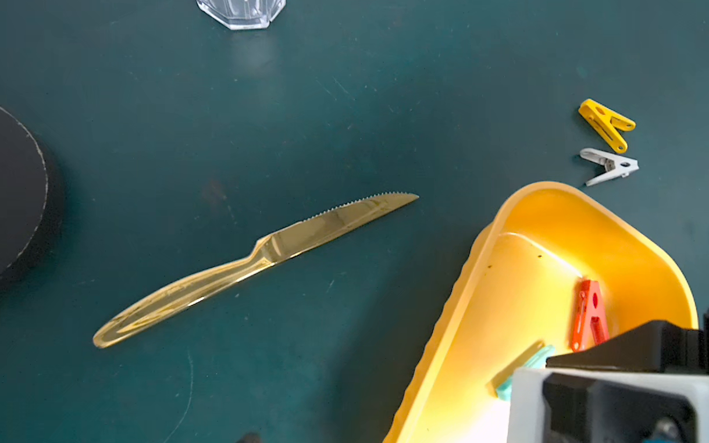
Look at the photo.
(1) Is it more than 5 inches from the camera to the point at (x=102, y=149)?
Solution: yes
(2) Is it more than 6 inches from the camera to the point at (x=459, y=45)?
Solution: yes
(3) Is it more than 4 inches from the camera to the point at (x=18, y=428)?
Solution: yes
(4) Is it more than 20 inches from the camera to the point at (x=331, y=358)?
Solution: no
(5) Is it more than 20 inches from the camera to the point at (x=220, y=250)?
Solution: no
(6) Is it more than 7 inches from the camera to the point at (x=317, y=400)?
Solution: yes
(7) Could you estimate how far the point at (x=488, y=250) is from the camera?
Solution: about 9.3 inches
